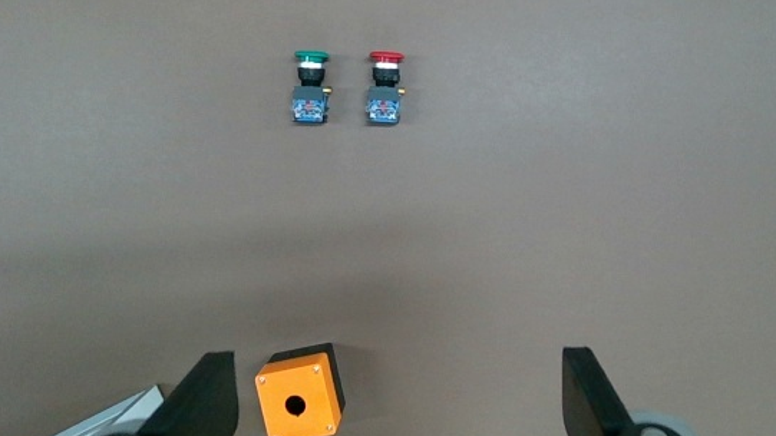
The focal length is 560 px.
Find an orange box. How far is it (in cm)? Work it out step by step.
Pixel: (300, 395)
Endpoints: (260, 402), (340, 386)
Size in the image = √((340 − 260)² + (402 − 386)²) = 82 px
Actual size ≈ 8.4 cm
Distance from the camera = focal length × actual size ÷ size in the image = 560 × 8.4 ÷ 82 = 57.4 cm
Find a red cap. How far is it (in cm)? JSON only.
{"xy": [380, 55], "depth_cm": 60.1}
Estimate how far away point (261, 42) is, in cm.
62.8
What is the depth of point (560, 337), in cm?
63.7
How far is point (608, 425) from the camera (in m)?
0.11
